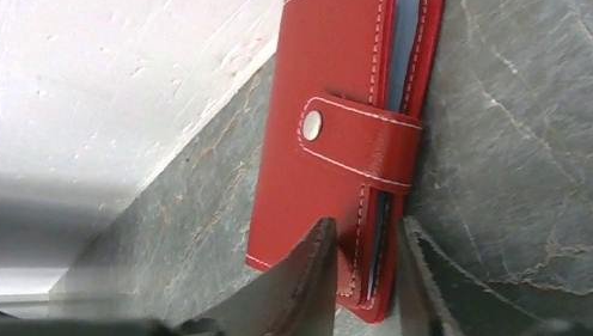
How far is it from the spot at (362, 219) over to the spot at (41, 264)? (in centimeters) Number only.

57.7

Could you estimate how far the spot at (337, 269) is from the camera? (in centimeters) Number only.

15.4

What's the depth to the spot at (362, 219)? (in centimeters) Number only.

14.9

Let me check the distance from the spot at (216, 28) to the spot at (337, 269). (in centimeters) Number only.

12.8

